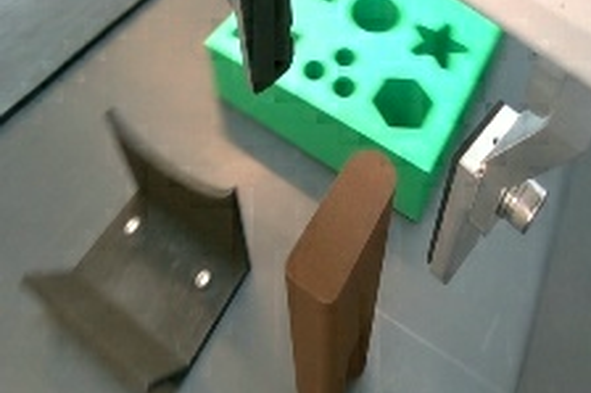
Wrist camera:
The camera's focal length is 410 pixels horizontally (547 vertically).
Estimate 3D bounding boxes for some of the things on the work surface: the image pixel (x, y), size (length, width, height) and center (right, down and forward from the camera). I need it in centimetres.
black metal bracket: [149, 294]; [11.9, 10.4, 6.1]; [-11.3, 4.4, 30.8] cm

